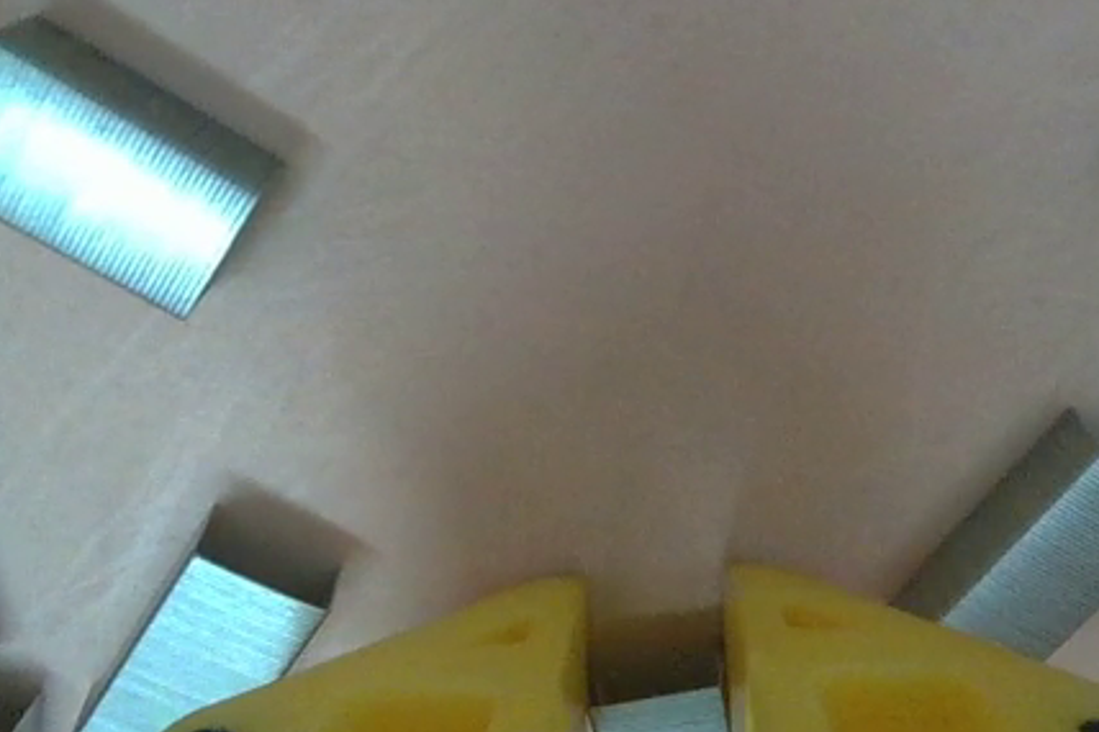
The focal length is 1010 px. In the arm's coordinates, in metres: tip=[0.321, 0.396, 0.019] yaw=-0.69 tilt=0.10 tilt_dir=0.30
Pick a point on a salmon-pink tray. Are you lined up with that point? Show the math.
Salmon-pink tray: pixel (668, 6)
Going straight down, the gripper lands at: (656, 617)
Error right in the picture ≈ 0.001 m
Error up in the picture ≈ 0.057 m
Picture right, in the arm's axes = (cos(yaw), sin(yaw)) = (cos(-0.69), sin(-0.69)) = (0.771, -0.637)
Picture up, in the arm's axes = (-sin(yaw), cos(yaw)) = (0.637, 0.771)
Move = error right × picture right + error up × picture up = 0.001 × (0.771, -0.637) + 0.057 × (0.637, 0.771) = (0.037, 0.043) m
Target = tip + move = (0.321, 0.396) + (0.037, 0.043) = (0.358, 0.439) m
Distance to move = √(0.037² + 0.043²) = 0.057 m
Lined up (within 0.02 m)? 0.057 ≥ 0.02, so no
